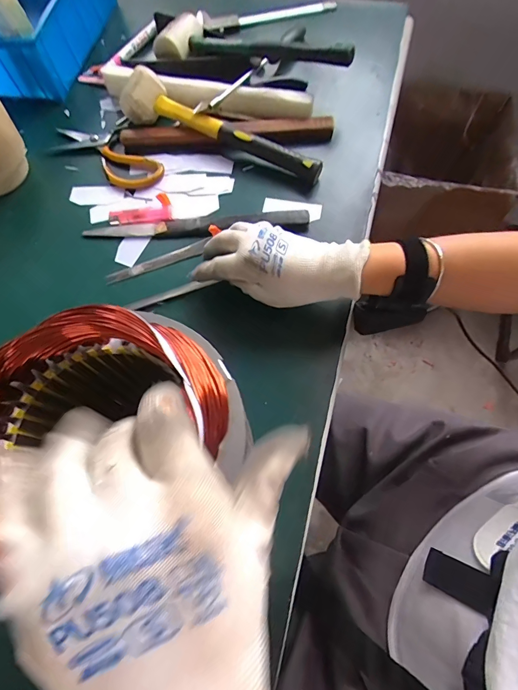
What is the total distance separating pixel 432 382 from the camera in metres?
1.172

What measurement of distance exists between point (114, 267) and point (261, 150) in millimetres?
234

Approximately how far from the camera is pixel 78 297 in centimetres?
40.9

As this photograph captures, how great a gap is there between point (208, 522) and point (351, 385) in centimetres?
106.4

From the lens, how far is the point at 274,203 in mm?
455

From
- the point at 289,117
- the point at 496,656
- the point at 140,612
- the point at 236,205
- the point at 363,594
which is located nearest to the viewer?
the point at 140,612

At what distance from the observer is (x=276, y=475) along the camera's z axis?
6.54 inches

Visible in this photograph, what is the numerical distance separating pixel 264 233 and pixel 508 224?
1409 mm

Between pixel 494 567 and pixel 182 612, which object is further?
pixel 494 567

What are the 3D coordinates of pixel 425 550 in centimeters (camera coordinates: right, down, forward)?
(16.5, 20.4, 36.5)

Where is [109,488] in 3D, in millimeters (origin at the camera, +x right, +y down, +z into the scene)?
(-55, 53, 135)

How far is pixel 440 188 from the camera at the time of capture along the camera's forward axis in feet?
2.903

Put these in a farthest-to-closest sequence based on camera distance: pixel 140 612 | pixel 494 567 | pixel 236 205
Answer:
pixel 236 205, pixel 494 567, pixel 140 612

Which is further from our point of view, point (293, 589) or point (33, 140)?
point (33, 140)

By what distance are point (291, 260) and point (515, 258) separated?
20.1 centimetres

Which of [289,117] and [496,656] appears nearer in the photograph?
[496,656]

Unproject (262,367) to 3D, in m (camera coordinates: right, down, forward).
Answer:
(0.004, 0.022, 0.372)

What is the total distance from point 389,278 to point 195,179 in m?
0.289

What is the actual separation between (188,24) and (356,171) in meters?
0.323

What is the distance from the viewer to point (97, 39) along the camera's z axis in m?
0.605

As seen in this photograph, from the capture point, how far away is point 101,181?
0.475 metres

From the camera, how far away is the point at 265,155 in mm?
465

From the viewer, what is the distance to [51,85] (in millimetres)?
528
